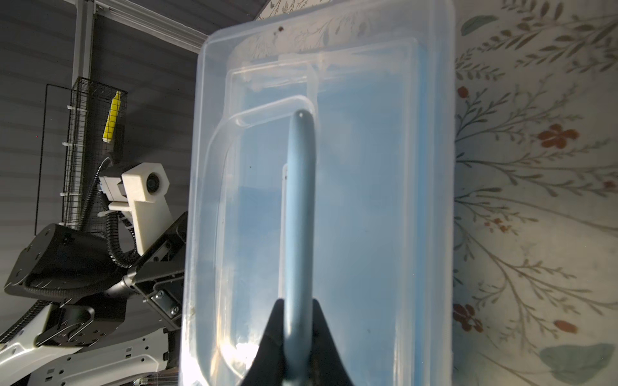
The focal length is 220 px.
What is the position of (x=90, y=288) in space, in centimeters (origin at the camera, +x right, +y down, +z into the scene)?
(-22.1, 10.1, 23.0)

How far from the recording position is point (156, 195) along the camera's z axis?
219mm

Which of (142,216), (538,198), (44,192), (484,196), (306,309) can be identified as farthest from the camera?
(44,192)

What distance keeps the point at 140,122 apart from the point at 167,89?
132 millimetres

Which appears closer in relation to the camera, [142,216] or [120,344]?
[142,216]

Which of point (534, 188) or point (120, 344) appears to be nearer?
point (534, 188)

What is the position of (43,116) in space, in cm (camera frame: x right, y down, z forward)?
(-64.4, -17.0, 54.6)

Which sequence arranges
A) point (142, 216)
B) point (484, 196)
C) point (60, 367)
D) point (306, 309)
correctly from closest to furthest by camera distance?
point (306, 309) < point (484, 196) < point (142, 216) < point (60, 367)

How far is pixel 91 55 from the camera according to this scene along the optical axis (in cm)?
58.4

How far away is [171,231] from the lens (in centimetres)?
24.4

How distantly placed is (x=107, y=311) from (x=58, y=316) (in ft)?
0.204

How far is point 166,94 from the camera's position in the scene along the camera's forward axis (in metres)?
0.698

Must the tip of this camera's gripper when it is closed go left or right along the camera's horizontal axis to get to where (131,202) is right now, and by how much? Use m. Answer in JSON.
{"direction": "left", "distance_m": 0.158}

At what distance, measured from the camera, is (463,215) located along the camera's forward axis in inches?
6.51

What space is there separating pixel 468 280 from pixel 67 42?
3.049 ft

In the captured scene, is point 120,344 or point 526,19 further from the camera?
point 120,344

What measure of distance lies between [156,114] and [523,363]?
0.869 m

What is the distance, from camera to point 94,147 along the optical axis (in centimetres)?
59.7

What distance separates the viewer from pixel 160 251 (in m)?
0.229

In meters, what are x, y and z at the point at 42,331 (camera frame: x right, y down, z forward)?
(-0.308, 0.162, 0.260)

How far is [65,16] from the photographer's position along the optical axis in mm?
555

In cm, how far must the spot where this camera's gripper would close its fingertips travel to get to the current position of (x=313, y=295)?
9.4

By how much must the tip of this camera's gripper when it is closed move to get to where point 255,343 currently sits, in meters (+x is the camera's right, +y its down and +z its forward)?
(-0.032, 0.062, 0.073)

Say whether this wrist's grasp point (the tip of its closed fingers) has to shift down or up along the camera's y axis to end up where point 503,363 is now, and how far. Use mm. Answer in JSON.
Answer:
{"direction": "down", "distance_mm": 58}

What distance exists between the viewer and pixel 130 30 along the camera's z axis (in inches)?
24.89

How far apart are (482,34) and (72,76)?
85.7 centimetres

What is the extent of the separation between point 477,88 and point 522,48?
0.096 feet
